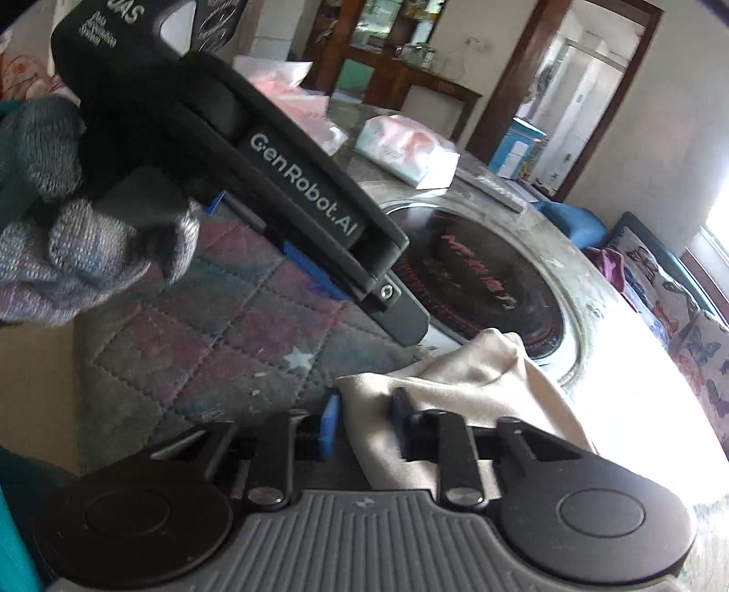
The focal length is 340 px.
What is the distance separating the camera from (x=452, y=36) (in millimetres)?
1983

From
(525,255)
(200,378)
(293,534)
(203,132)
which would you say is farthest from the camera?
(525,255)

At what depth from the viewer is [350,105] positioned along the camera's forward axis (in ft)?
2.240

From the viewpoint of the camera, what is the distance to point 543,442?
2.82 inches

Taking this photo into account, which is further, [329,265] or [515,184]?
[515,184]

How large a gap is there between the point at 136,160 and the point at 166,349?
0.377 feet

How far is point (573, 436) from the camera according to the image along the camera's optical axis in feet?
0.590

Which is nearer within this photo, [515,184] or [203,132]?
[203,132]

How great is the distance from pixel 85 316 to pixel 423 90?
9.481ft

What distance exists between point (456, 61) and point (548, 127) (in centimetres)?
204.5

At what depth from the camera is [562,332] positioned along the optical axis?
12.71 inches

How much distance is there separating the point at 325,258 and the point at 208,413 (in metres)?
0.110

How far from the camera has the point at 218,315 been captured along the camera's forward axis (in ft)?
0.645

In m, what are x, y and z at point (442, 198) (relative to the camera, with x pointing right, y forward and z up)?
(0.108, 0.443, 0.163)

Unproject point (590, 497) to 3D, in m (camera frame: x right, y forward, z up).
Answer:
(0.044, 0.048, -0.035)

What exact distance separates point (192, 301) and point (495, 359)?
0.201 m

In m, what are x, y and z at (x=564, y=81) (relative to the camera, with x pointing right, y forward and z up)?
(2.451, 2.868, 2.884)

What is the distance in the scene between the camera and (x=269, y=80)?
40.0 cm

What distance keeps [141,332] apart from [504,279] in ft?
1.117

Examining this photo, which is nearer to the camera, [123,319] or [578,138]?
[123,319]

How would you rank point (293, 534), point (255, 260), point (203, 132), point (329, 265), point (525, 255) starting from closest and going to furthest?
point (293, 534) → point (203, 132) → point (329, 265) → point (255, 260) → point (525, 255)

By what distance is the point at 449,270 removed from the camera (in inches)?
12.71

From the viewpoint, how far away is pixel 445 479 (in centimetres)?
6.2
